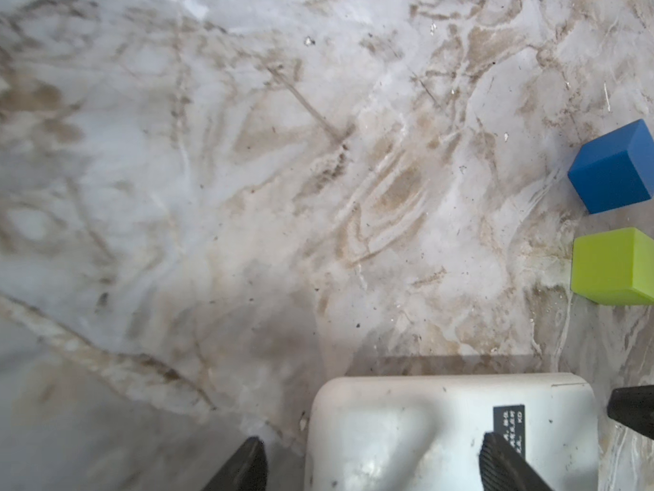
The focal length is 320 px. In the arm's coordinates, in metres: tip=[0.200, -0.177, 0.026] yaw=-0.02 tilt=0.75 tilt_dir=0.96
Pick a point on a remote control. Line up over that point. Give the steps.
Remote control: pixel (415, 443)
Where the gripper would land: (366, 457)
Gap right in the picture ≈ 0.017 m
Gap up in the picture ≈ 0.001 m
Picture right, in the arm's axes = (cos(yaw), sin(yaw)) = (cos(-0.02), sin(-0.02)) = (1.000, -0.020)
Picture up, in the arm's axes = (-sin(yaw), cos(yaw)) = (0.020, 1.000)
Move = gap right × picture right + gap up × picture up = 0.017 × (1.000, -0.020) + 0.001 × (0.020, 1.000) = (0.017, 0.001) m
New position = tip + move = (0.200, -0.177) + (0.017, 0.001) = (0.217, -0.176) m
Length of the move = √(0.017² + 0.001²) = 0.017 m
Lined up before moving (within 0.02 m)? 0.017 < 0.02, so yes
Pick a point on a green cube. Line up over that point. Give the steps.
Green cube: pixel (617, 266)
Where the gripper would land: (366, 457)
Gap right in the picture ≈ 0.135 m
Gap up in the picture ≈ 0.062 m
Picture right, in the arm's axes = (cos(yaw), sin(yaw)) = (cos(-0.02), sin(-0.02)) = (1.000, -0.020)
Picture up, in the arm's axes = (-sin(yaw), cos(yaw)) = (0.020, 1.000)
Move = gap right × picture right + gap up × picture up = 0.135 × (1.000, -0.020) + 0.062 × (0.020, 1.000) = (0.136, 0.059) m
New position = tip + move = (0.200, -0.177) + (0.136, 0.059) = (0.336, -0.118) m
Length of the move = √(0.136² + 0.059²) = 0.148 m
Lined up before moving (within 0.02 m)? 0.148 ≥ 0.02, so no
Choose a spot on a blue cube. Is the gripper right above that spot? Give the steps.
Blue cube: pixel (615, 167)
Where the gripper would land: (366, 457)
Gap right in the picture ≈ 0.140 m
Gap up in the picture ≈ 0.111 m
Picture right, in the arm's axes = (cos(yaw), sin(yaw)) = (cos(-0.02), sin(-0.02)) = (1.000, -0.020)
Picture up, in the arm's axes = (-sin(yaw), cos(yaw)) = (0.020, 1.000)
Move = gap right × picture right + gap up × picture up = 0.140 × (1.000, -0.020) + 0.111 × (0.020, 1.000) = (0.142, 0.108) m
New position = tip + move = (0.200, -0.177) + (0.142, 0.108) = (0.342, -0.069) m
Length of the move = √(0.142² + 0.108²) = 0.178 m
Lined up (within 0.02 m)? 0.178 ≥ 0.02, so no
